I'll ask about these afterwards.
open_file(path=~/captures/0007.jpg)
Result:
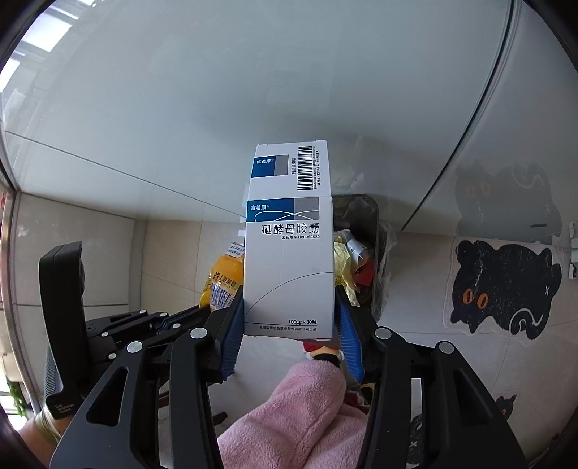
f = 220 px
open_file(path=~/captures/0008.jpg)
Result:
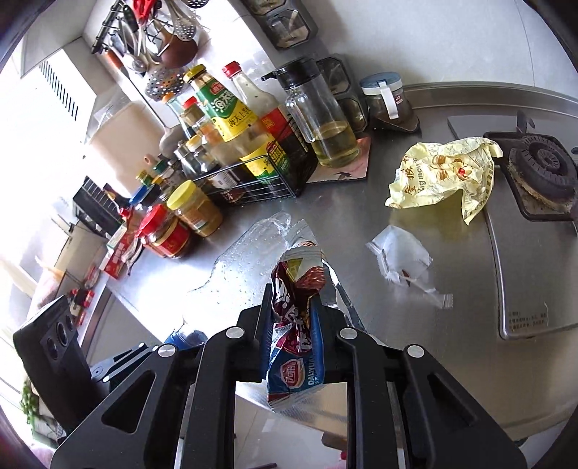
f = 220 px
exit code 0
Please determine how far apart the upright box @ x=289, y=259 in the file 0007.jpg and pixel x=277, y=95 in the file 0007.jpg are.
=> 0.090 meters
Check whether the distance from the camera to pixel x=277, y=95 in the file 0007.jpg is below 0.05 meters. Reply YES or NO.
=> NO
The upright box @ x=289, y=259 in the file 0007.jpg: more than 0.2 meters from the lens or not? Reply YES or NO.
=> NO
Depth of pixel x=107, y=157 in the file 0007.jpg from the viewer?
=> 0.184 meters
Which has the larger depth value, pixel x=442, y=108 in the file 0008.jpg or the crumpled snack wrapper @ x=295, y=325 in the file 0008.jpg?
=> pixel x=442, y=108 in the file 0008.jpg
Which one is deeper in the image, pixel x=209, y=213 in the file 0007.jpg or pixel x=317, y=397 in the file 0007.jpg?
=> pixel x=209, y=213 in the file 0007.jpg
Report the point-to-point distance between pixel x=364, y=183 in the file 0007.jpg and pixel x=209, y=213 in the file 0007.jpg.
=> 0.467 meters
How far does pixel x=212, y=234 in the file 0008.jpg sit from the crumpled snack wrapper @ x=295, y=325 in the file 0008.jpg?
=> 0.370 meters
